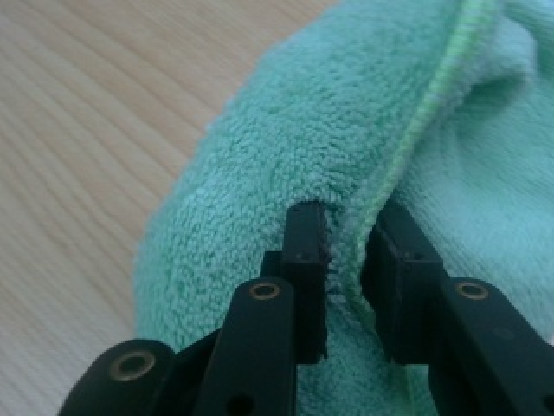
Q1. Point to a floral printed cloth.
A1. I can't see the floral printed cloth here.

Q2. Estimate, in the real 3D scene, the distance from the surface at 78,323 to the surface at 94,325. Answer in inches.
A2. Just about 0.2 inches.

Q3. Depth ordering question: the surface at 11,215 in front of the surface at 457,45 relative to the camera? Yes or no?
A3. No

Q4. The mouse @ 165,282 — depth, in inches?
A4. There isn't a mouse in this view.

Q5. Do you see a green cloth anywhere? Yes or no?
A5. Yes

